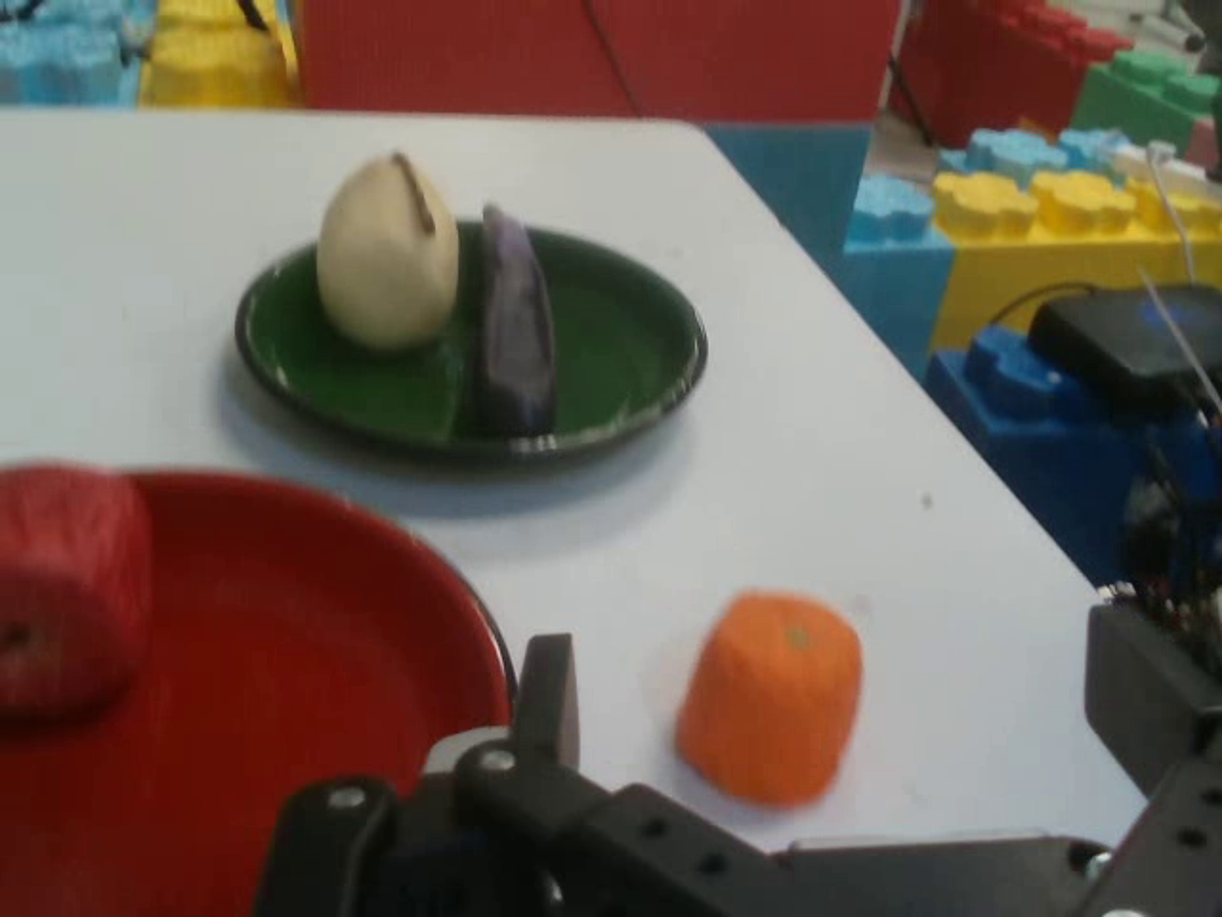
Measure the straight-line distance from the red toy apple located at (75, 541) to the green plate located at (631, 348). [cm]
31.2

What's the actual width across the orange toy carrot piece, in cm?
5.4

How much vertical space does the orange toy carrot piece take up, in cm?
5.1

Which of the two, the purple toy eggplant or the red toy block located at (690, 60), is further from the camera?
red toy block

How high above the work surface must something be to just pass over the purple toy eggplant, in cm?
4.4

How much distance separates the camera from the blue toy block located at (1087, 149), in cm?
162.1

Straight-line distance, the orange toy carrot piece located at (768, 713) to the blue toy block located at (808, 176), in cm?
100.0

